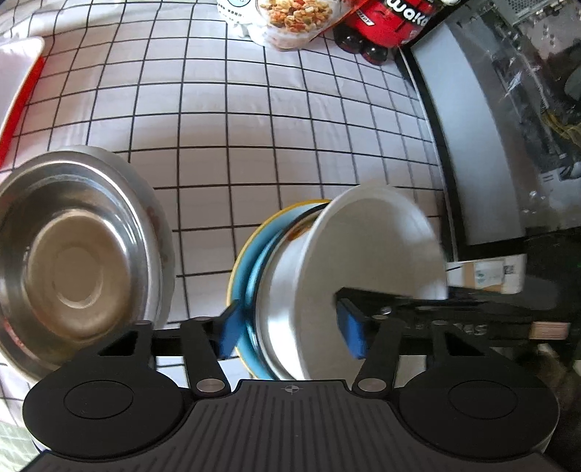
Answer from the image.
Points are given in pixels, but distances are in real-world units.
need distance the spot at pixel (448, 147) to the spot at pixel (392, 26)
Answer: 7.1 inches
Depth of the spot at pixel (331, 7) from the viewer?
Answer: 9.0 inches
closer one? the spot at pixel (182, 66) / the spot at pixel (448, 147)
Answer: The spot at pixel (182, 66)
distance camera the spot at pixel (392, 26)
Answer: 10.2 inches
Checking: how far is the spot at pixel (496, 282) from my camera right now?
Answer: 15.0 inches
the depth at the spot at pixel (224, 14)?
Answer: 9.7 inches
